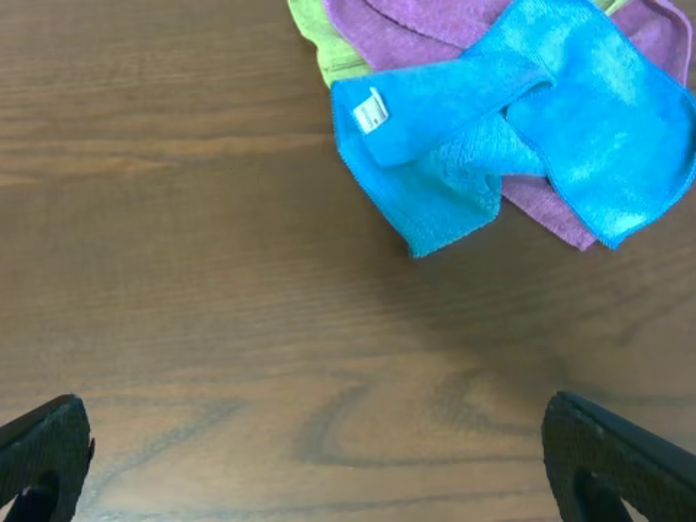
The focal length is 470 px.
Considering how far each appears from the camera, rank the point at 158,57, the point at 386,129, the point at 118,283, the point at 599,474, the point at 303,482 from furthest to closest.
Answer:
the point at 158,57 → the point at 386,129 → the point at 118,283 → the point at 303,482 → the point at 599,474

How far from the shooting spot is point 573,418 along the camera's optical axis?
0.087 metres

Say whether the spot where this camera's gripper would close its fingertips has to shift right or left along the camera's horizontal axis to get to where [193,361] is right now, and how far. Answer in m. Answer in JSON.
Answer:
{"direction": "left", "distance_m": 0.093}

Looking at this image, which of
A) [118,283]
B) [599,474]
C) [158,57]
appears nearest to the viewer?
[599,474]

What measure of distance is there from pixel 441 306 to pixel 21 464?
28.5 cm

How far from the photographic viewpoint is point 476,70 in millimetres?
354

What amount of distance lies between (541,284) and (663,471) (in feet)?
0.964

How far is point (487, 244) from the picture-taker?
35.2 cm

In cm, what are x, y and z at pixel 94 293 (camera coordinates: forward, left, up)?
(30.9, 17.4, -2.2)

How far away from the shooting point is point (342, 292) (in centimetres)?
32.8

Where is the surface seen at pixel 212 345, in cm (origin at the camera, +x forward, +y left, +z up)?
(30.7, 9.0, -5.6)

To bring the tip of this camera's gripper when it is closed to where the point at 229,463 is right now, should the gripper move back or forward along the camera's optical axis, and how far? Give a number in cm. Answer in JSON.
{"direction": "forward", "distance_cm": 19.0}

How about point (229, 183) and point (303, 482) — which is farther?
point (229, 183)

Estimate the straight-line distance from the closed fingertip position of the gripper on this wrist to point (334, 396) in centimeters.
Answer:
21.6

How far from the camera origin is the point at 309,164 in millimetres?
359

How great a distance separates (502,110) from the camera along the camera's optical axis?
352 millimetres

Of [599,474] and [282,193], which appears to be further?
[282,193]

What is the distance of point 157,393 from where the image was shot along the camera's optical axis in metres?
0.293

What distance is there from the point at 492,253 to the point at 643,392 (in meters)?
0.132

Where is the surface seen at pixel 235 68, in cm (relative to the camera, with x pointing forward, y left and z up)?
(38.3, 9.4, 16.0)

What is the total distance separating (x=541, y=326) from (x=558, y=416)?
0.261m

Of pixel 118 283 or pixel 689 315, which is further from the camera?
pixel 689 315

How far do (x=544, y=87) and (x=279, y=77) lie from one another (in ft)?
0.659

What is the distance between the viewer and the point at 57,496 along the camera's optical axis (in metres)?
0.083

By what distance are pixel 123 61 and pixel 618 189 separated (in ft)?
1.312

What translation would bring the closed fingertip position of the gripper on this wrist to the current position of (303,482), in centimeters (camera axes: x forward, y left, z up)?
(19.1, 1.9, -10.0)

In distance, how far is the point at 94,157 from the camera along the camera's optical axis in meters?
0.343
